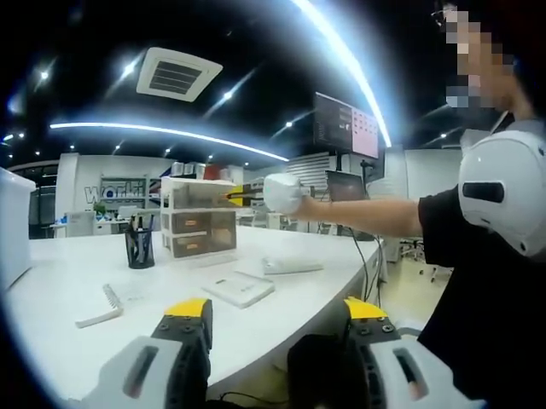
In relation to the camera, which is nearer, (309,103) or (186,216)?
(186,216)

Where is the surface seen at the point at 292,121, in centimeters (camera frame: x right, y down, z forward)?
(31.4, -196.2, 336.4)

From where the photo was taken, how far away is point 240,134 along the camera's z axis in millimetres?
3937

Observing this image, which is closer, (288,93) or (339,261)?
(339,261)

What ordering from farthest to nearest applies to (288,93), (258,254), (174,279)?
(288,93) > (258,254) > (174,279)

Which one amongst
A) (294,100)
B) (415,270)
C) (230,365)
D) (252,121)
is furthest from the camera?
(252,121)

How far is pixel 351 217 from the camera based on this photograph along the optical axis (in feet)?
1.25

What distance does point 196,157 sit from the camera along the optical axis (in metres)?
5.18

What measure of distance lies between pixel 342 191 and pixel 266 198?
2.768 feet

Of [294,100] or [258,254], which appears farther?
[294,100]

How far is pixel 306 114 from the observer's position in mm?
3121

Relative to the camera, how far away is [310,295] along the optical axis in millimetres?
283

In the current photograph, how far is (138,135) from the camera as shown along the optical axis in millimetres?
3033

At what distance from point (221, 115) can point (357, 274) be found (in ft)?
11.80

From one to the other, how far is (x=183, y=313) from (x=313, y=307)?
0.697 ft

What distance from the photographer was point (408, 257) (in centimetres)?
277.5

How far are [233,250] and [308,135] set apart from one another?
13.841 ft

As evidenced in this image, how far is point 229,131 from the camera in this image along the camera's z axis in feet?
12.26

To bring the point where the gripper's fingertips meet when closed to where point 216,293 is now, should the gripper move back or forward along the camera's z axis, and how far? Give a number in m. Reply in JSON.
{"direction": "forward", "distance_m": 0.143}

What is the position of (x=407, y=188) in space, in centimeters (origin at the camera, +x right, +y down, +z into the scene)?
(337.4, -70.8, 374.1)

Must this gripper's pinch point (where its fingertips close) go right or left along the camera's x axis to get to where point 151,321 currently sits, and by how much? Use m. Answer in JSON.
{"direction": "left", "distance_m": 0.164}

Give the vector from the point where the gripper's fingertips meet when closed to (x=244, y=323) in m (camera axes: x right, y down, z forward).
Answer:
(-0.040, 0.088, 0.076)

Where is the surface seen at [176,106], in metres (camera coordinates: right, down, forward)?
(-1.797, -1.945, 2.402)

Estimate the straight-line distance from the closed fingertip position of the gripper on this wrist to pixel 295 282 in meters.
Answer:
0.23

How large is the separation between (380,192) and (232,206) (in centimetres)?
460.4

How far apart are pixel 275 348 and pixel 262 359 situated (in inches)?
0.79

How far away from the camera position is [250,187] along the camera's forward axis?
42.2 cm
